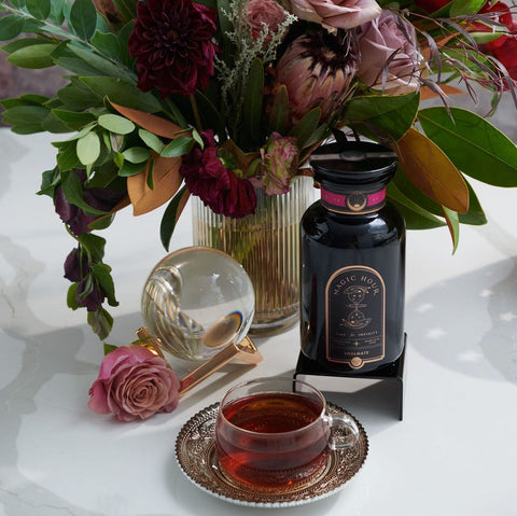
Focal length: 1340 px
Not the pixel distance, the real one: how far is the black metal stand at pixel (354, 377) from the glass teacup at pixel (278, 433) in inches? No need to be exact.
Answer:
approximately 6in
Not the pixel distance, the real one: how far is the decorative metal plate at pixel (229, 491) from the black canister at pixel (352, 262) in inches? No need to be exact.
Answer:
approximately 8in
Not the pixel distance, the real one: how far is the glass orb at pixel (197, 302) from the ribbed glass vase at pixel (263, 250) in inches? No need to be exact.
Answer:
approximately 5in
